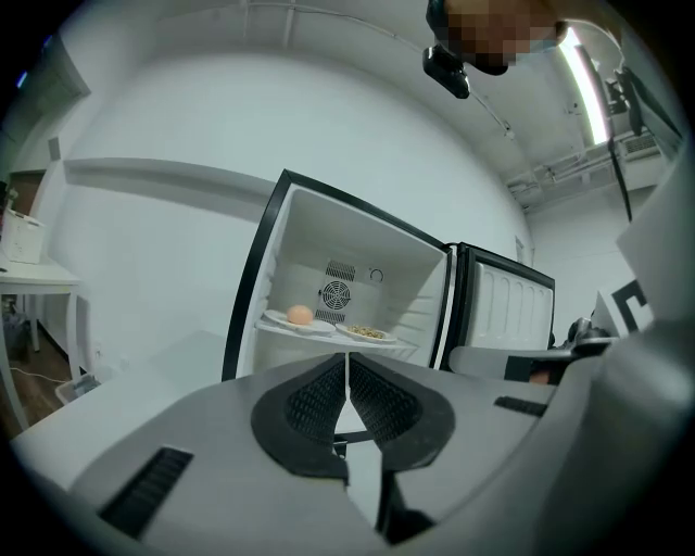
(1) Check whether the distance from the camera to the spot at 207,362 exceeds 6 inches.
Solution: yes
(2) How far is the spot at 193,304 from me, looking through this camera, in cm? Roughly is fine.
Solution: 41 centimetres
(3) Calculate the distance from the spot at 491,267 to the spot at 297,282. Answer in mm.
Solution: 485 millimetres
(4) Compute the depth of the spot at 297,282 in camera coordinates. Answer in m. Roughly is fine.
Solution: 0.43 metres
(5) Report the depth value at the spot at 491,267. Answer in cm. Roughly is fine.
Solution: 30 centimetres
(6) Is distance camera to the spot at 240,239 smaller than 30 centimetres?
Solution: no
